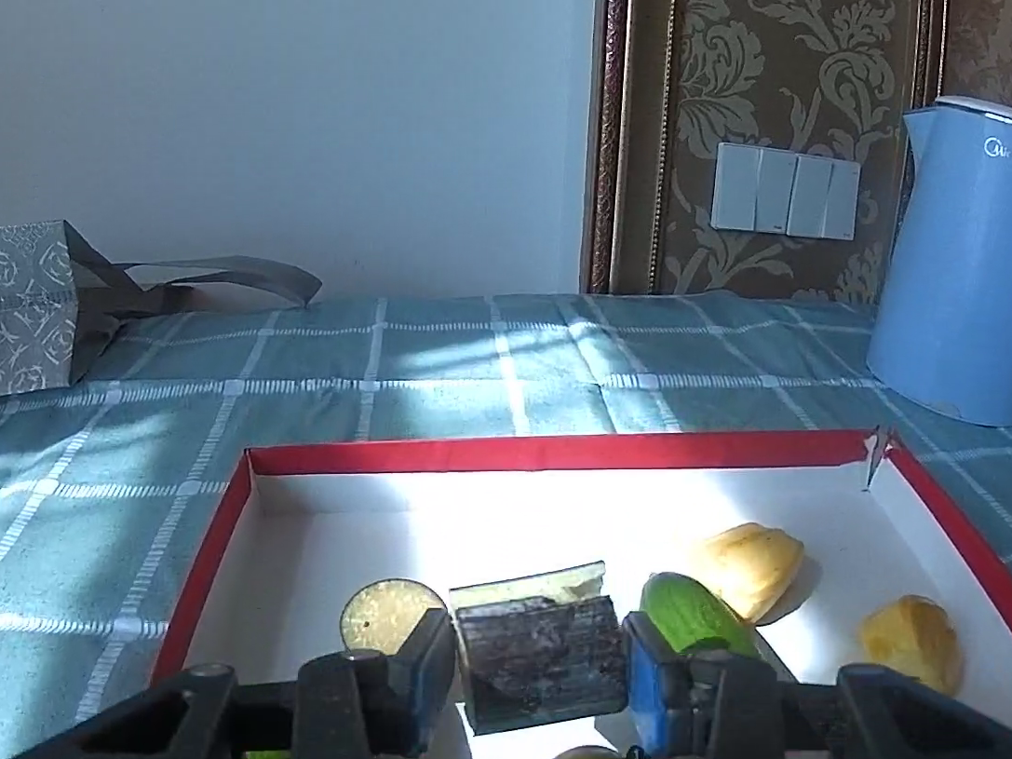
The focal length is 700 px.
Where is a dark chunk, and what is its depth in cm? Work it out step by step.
Pixel: (543, 664)
Opposite edges: (464, 662), (622, 634)
Size in pixels = sqrt((622 - 464)^2 + (662 - 634)^2) = 160 px
True size: about 3.2 cm
Distance from the camera = focal length * true size / size in pixels = 700 * 3.2 / 160 = 14.0 cm
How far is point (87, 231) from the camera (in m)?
0.61
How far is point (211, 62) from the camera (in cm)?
55.3
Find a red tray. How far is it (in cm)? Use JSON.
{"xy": [981, 558], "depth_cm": 25.3}
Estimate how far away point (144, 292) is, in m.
0.50
